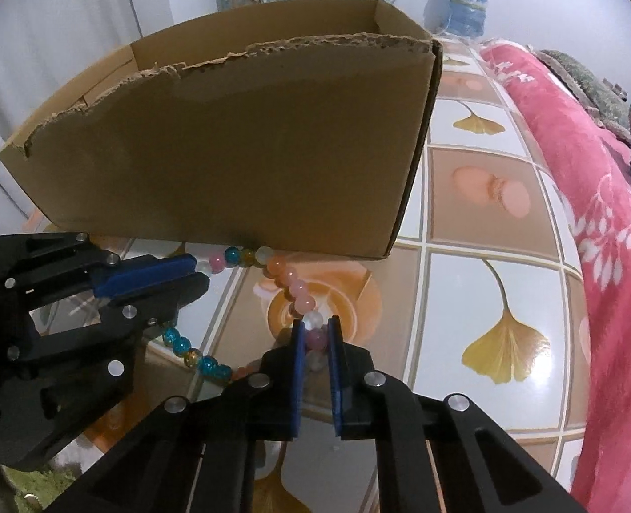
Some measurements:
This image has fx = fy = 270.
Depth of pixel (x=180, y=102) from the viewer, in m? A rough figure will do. 0.07 m
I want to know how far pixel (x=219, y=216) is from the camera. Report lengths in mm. 133 mm
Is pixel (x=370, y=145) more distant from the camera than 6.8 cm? yes
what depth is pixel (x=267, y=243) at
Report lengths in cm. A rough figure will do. 15 cm
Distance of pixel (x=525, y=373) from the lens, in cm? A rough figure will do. 10 cm
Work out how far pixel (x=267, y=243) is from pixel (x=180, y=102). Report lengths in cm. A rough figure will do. 9 cm
